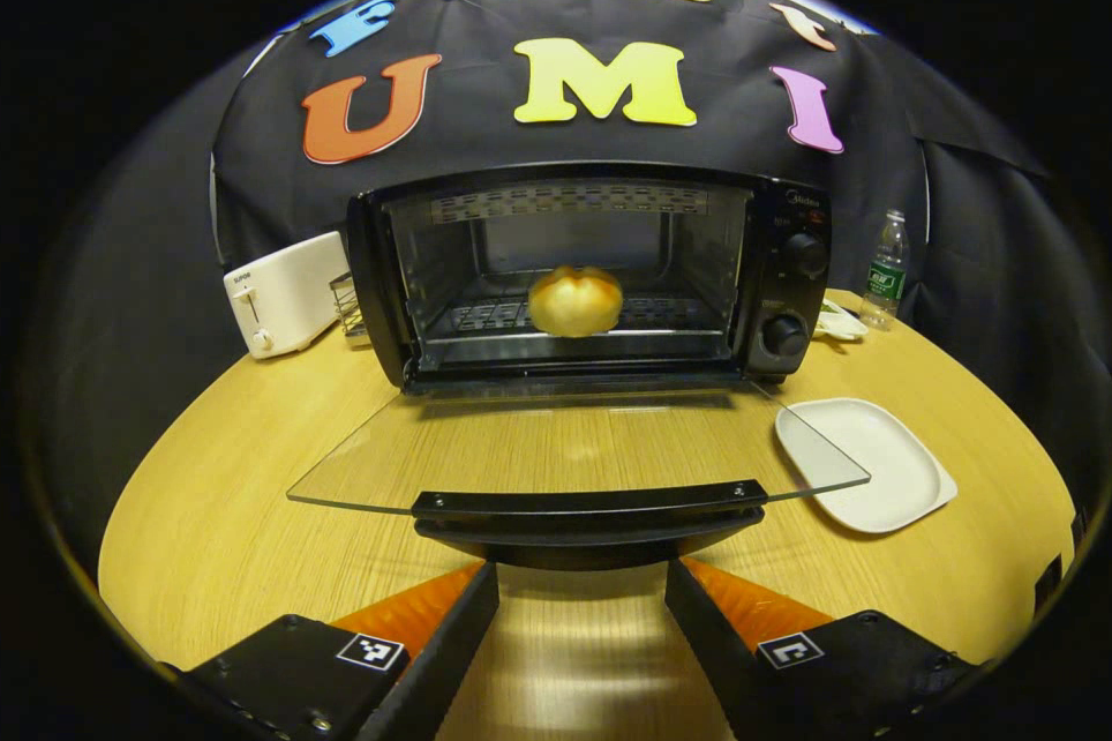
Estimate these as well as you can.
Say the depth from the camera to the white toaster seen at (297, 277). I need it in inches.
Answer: Roughly 13.2 in from the viewpoint.
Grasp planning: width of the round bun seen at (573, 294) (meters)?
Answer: Around 0.063 m across.
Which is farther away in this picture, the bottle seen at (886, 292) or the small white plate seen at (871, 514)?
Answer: That would be the bottle.
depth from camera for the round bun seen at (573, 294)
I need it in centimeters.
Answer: Approximately 23.1 cm.
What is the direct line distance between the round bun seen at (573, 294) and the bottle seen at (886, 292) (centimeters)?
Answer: I get 47.6 cm.
